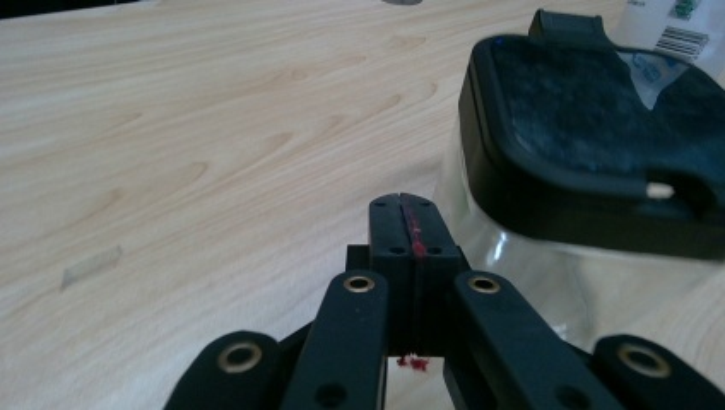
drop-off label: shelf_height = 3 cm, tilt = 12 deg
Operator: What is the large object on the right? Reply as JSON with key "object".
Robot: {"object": "clear container with a black lid"}
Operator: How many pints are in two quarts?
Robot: Four pints
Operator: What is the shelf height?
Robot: The shelf height is 3 cm.
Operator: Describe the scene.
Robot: A black robotic gripper with closed jaws reaches over a light wood-grain table. To its right is a clear container with a black lid, and part of a white item with a barcode shows behind it. A small strip of tape appears to be stuck to the table on the left.
Operator: Let me know the depth of the point near (676,33). In centimetres, please. Digits only.
Robot: 24.8
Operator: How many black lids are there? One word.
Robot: One
